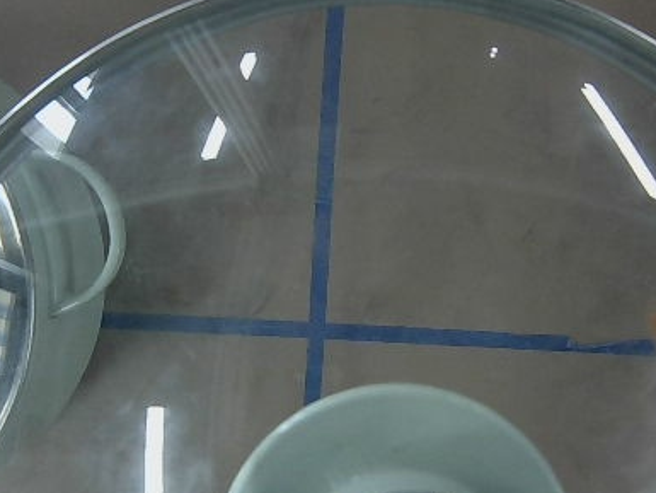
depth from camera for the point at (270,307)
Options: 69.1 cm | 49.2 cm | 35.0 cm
49.2 cm
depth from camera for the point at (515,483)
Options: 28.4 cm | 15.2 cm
15.2 cm
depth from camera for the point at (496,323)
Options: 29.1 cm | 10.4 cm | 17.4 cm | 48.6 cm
48.6 cm
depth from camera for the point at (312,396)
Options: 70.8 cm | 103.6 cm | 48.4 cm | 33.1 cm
48.4 cm
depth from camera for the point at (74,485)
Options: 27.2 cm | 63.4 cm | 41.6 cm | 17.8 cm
41.6 cm
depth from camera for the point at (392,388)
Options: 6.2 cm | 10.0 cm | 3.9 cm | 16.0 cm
16.0 cm
